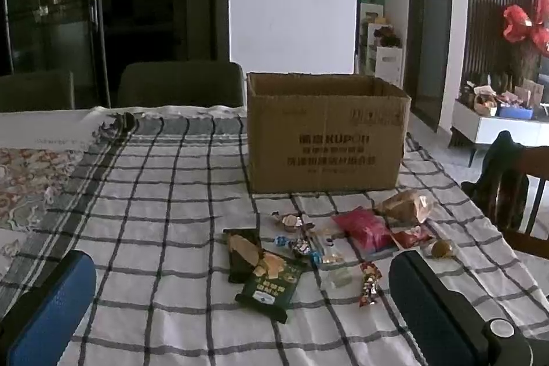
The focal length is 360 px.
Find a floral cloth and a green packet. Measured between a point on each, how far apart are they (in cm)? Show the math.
Floral cloth: at (3, 188), depth ≈ 53.3 cm
Green packet: at (267, 293), depth ≈ 32.2 cm
Difference in the image plane ≈ 45.7 cm
Depth difference = 53.3 − 32.2 = 21.1 cm
Distance = √(difference in the image plane² + depth difference²) = √(45.7² + 21.1²) = 50.3 cm
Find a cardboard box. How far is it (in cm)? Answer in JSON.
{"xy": [322, 133], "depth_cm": 48.1}
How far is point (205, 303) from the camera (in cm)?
32.9
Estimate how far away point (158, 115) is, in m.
0.876
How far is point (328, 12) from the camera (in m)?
1.524
